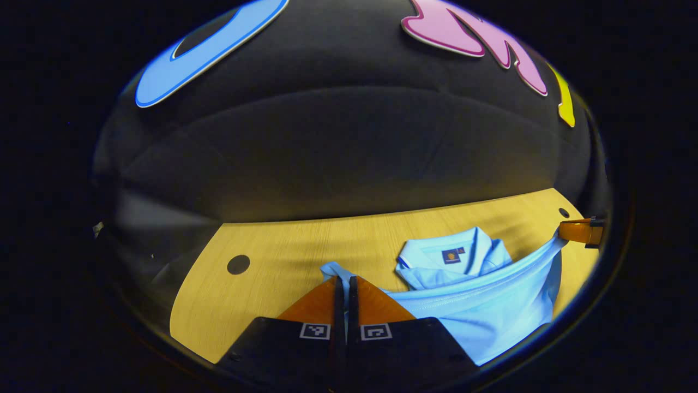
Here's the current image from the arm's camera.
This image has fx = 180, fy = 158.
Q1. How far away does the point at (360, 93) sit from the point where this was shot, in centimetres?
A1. Around 15.1 centimeters.

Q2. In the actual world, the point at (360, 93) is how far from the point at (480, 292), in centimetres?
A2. Around 31.8 centimeters.

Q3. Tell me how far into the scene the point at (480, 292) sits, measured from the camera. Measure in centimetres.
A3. Around 16.0 centimeters.

